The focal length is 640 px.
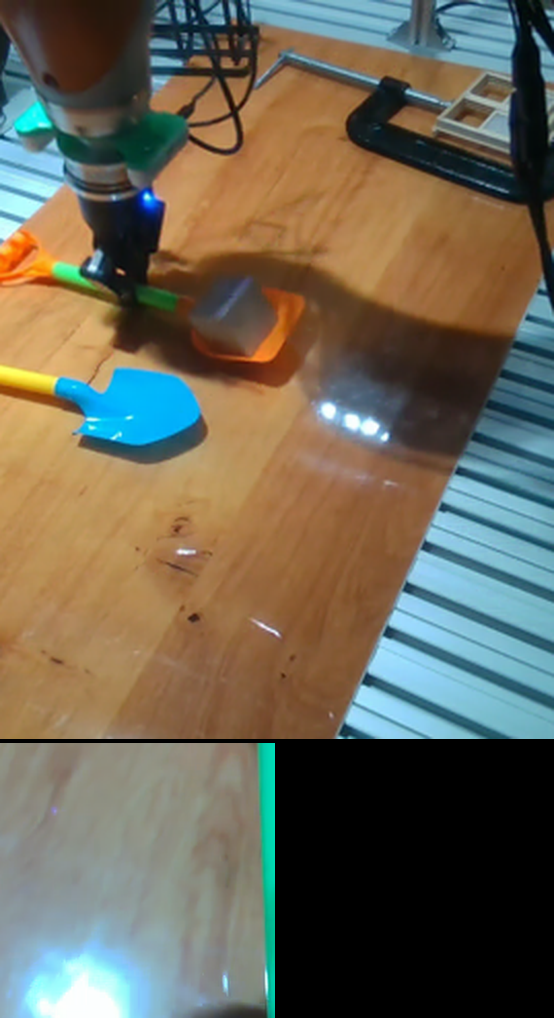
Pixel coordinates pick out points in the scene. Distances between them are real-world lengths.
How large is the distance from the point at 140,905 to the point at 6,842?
71 mm

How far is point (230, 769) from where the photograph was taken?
1.025 feet

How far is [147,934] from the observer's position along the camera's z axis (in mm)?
305

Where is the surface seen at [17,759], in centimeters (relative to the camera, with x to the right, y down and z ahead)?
(-5.8, -5.9, 32.2)

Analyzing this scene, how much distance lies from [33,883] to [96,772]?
0.062 m

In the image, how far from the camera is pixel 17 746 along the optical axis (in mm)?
322

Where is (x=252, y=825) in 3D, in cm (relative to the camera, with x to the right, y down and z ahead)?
(5.6, -2.7, 30.8)

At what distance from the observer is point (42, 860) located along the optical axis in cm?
31.4

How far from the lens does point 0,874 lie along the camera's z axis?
31.4 centimetres

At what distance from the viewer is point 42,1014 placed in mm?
304

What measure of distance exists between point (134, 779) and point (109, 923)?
71mm

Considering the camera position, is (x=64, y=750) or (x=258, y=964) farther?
(x=64, y=750)

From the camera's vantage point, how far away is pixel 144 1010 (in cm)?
30.1

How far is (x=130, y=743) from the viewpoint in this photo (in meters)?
0.318

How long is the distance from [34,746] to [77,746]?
0.021 metres

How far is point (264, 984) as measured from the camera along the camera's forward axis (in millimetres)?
296

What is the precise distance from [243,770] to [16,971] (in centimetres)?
14.5

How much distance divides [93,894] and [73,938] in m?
0.023

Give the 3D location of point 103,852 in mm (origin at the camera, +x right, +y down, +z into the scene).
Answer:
(-16, -14, 312)
